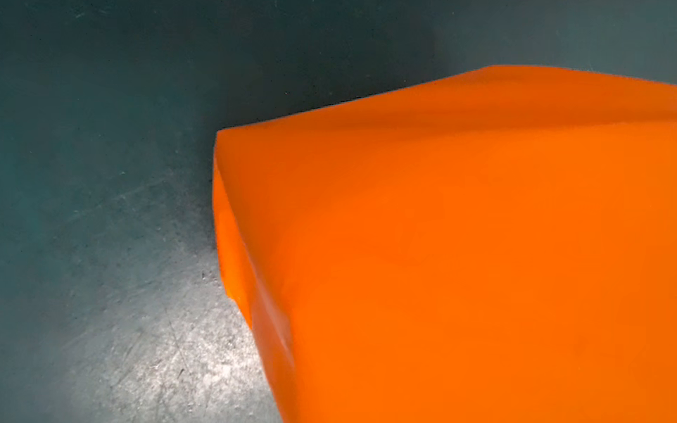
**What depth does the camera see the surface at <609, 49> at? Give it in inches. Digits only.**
11.1

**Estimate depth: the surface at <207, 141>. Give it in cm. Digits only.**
22.7

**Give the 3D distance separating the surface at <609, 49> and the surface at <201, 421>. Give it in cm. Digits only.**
30.6

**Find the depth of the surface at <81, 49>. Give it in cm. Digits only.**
20.6

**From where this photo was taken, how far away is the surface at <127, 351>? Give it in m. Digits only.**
0.232

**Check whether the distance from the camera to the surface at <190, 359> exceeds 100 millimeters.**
Yep.

